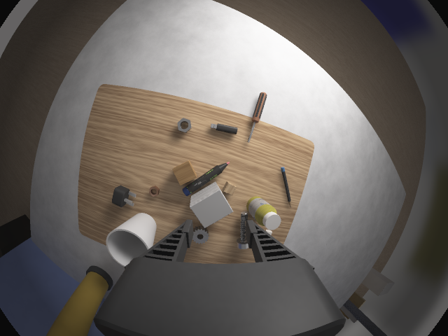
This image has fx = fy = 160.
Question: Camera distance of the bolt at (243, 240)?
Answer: That's 34.0 centimeters.

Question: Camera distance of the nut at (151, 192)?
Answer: That's 31.3 centimeters.

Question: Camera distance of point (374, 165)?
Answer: That's 42.5 centimeters.

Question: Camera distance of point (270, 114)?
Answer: That's 34.2 centimeters.

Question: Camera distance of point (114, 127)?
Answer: That's 29.1 centimeters.

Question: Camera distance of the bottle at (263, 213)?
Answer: That's 28.0 centimeters.

